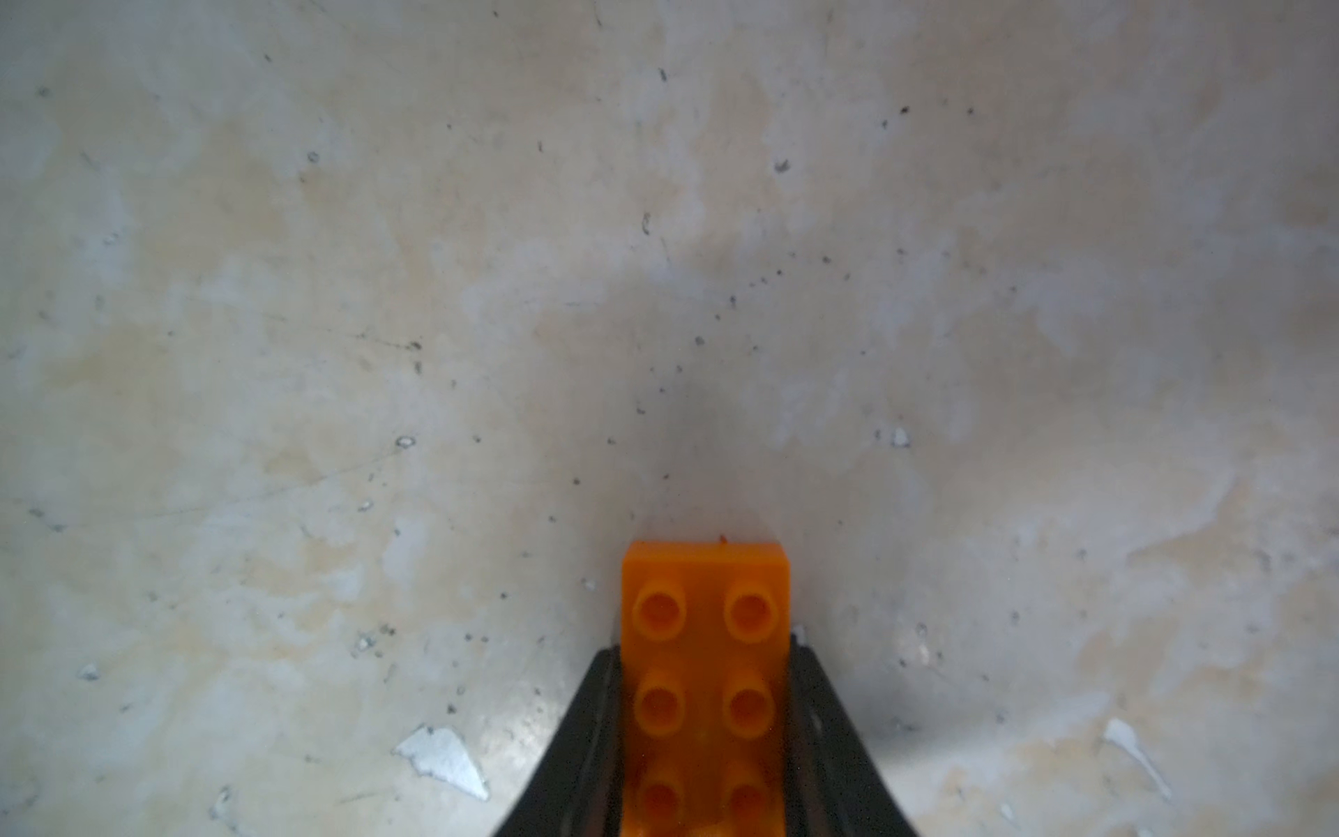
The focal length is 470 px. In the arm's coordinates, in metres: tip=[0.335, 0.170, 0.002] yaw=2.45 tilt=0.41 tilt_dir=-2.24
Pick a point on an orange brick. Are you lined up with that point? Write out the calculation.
Orange brick: pixel (704, 640)
Spot straight below the gripper: (690, 676)
Offset right in the picture: about 0.003 m
Offset up in the picture: about 0.015 m
Picture right, in the arm's axes = (cos(yaw), sin(yaw)) = (cos(2.45), sin(2.45)) = (-0.770, 0.638)
Picture up, in the arm's axes = (-sin(yaw), cos(yaw)) = (-0.638, -0.770)
Move = offset right * picture right + offset up * picture up = 0.003 * (-0.770, 0.638) + 0.015 * (-0.638, -0.770) = (-0.012, -0.010) m
Target = tip + move = (0.335, 0.170) + (-0.012, -0.010) = (0.323, 0.160) m
Distance to move = sqrt((-0.012)^2 + (-0.010)^2) = 0.016 m
Lined up (within 0.02 m)? 0.016 < 0.02, so yes
